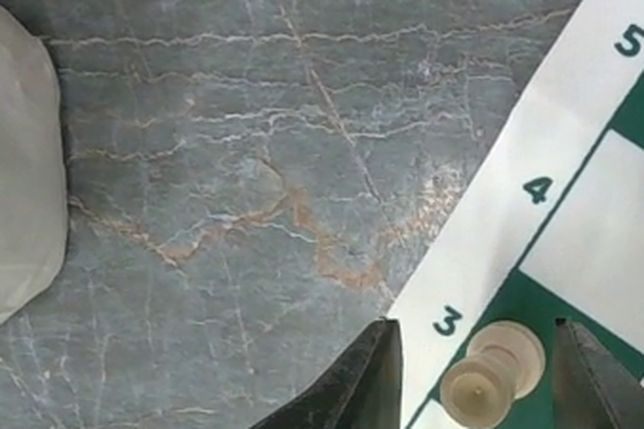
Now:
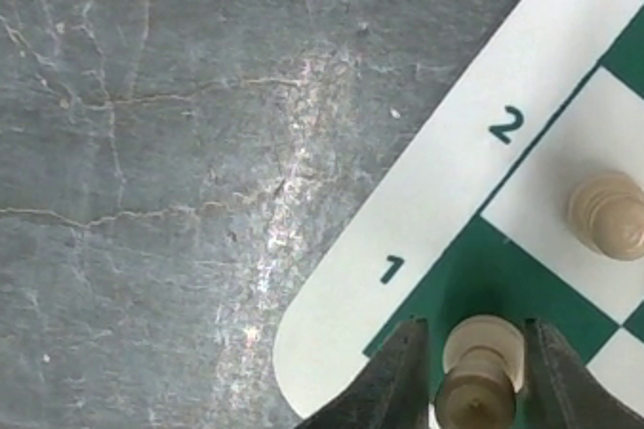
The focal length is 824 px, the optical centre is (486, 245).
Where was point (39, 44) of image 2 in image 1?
[33, 387]
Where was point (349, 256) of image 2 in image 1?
out of view
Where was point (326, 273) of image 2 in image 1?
out of view
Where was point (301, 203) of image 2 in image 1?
out of view
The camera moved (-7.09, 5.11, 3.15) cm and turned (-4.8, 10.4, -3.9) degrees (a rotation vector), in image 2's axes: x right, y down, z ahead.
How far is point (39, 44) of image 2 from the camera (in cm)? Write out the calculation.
Match in image 1: (33, 387)
Lens distortion: small
Corrected for the turn = (33, 387) rotated by (4.8, -10.4, 3.9) degrees = (-188, 290)
Parallax in y = 290 - 44 = 246 px
Pixels from centre = 290 - 245 = 45 px
Depth = (focal length * move down - pixels from centre * move ahead) / parallax = (824 * 5.11 - 45 * 3.15) / 246 = (4210.64 - 141.75) / 246 = 4068.89 / 246 = 16.5 cm
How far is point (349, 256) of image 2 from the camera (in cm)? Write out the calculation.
Match in image 1: out of view, so can't triangulate
Estimated depth ~ 16.5 cm
